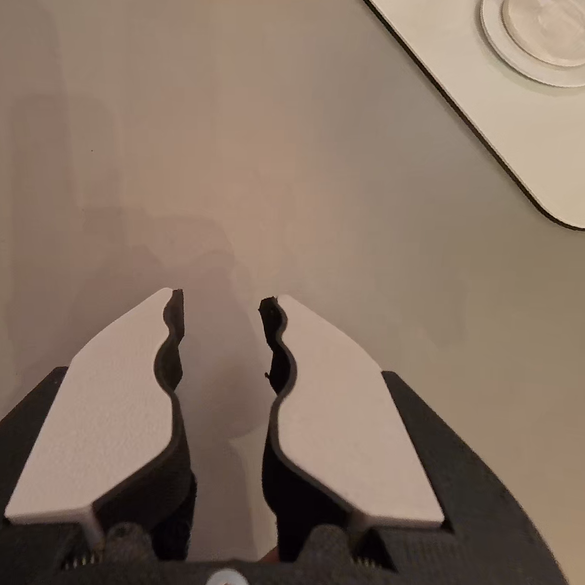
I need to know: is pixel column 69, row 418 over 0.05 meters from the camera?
Yes
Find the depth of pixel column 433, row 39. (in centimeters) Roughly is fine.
26 centimeters
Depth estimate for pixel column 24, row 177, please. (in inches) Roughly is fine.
7 inches
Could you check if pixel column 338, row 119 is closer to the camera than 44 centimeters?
Yes
